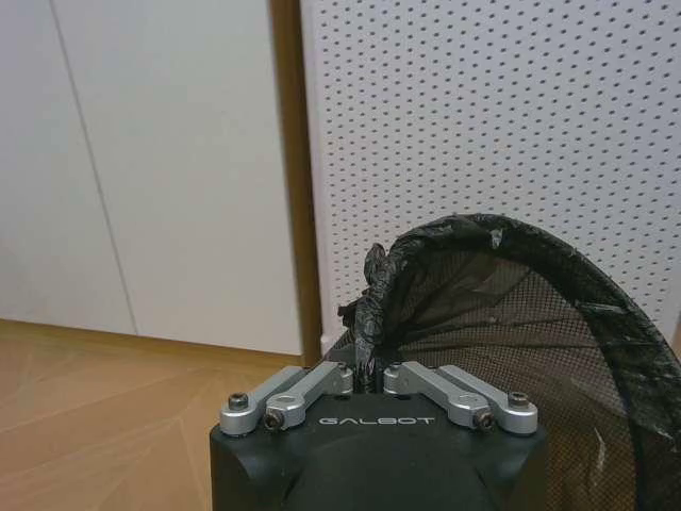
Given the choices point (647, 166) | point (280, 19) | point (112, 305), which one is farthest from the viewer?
point (112, 305)

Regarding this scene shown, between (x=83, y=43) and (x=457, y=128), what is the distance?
617mm

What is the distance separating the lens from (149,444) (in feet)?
2.370

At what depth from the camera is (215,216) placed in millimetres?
736

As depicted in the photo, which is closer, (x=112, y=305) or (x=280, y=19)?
(x=280, y=19)

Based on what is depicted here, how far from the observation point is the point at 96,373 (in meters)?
0.924

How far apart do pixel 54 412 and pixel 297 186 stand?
2.165 ft

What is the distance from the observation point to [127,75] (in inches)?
26.80

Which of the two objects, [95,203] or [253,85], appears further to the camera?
[95,203]

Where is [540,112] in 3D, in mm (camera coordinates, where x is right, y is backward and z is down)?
(251, -529, -189)

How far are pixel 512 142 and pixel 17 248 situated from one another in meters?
0.988

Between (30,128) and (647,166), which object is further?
(30,128)

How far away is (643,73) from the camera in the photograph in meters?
0.488

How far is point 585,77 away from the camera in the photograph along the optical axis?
19.80 inches

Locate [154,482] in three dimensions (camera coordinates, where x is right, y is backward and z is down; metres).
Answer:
(-0.294, -0.647, 0.346)

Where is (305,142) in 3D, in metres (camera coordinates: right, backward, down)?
(-0.060, -0.676, -0.192)

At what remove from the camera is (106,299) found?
2.880ft

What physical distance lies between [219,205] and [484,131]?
0.444 meters

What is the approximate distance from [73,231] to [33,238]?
0.373ft

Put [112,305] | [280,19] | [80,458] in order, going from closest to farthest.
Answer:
[280,19] < [80,458] < [112,305]

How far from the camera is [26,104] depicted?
750mm

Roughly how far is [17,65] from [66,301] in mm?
471

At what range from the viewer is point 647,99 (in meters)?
0.496
